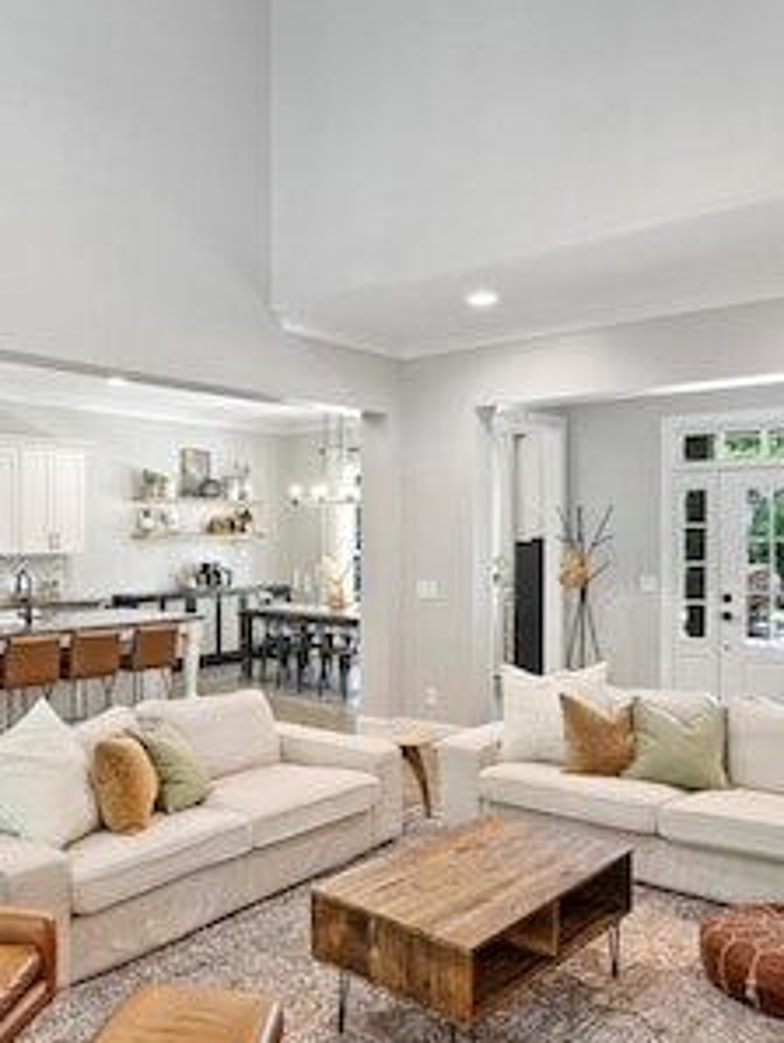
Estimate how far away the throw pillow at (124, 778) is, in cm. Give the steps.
Endpoints: (124, 734), (124, 834)
True span ≈ 37.6 cm
Span in pixels = 834 - 734 = 100 px
Focal length ≈ 930 px
Depth = focal length × true span / span in pixels = 930 × 37.6 / 100 = 349.7 cm
